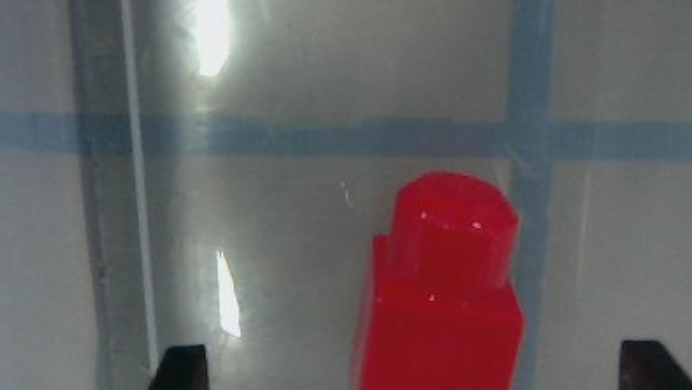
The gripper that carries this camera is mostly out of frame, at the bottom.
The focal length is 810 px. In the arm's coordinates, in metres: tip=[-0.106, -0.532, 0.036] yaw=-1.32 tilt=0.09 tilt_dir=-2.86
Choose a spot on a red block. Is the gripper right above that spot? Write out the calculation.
Red block: at (438, 336)
Spot straight below the gripper: (408, 358)
Offset right in the image ≈ 0.005 m
Offset up in the image ≈ 0.005 m
Image right, in the arm's axes = (cos(yaw), sin(yaw)) = (cos(-1.32), sin(-1.32)) = (0.248, -0.969)
Image up, in the arm's axes = (-sin(yaw), cos(yaw)) = (0.969, 0.248)
Move = offset right × image right + offset up × image up = 0.005 × (0.248, -0.969) + 0.005 × (0.969, 0.248) = (0.006, -0.004) m
Target = tip + move = (-0.106, -0.532) + (0.006, -0.004) = (-0.100, -0.536) m
Length of the move = √(0.006² + (-0.004)²) = 0.007 m
Lined up (within 0.02 m)? 0.007 < 0.02, so yes
